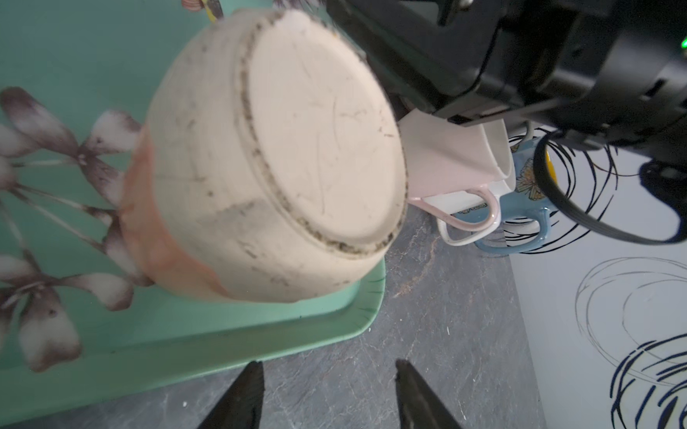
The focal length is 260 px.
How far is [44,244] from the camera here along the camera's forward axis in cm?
9.0

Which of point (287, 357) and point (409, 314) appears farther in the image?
point (409, 314)

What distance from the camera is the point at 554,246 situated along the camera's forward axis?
1.857 ft

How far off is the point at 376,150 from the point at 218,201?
5.2cm

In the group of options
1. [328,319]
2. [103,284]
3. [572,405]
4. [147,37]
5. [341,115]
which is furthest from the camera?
[572,405]

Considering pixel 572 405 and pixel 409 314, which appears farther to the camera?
pixel 572 405

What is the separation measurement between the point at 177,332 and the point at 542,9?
18.3 centimetres

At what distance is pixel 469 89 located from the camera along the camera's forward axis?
4.17 inches

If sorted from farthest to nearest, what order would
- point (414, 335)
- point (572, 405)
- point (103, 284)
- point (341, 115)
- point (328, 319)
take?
point (572, 405) → point (414, 335) → point (328, 319) → point (103, 284) → point (341, 115)

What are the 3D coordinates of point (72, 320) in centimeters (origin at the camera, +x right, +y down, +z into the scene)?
(-10.2, 3.7, 9.2)

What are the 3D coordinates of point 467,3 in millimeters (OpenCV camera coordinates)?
(44, -71, 98)

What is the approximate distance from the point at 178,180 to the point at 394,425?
241 millimetres

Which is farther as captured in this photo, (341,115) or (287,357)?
(287,357)

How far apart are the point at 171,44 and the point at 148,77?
0.026 metres

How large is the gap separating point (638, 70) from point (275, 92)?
0.130 m

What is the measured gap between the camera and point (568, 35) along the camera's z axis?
8.3 cm

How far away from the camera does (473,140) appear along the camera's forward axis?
189 millimetres

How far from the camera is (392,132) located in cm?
9.6

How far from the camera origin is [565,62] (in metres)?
0.084

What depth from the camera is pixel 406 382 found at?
0.081m

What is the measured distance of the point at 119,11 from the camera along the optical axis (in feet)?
0.406

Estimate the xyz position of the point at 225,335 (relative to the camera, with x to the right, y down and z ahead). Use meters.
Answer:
(-0.061, 0.058, 0.129)

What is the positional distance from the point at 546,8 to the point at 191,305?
17.6 centimetres
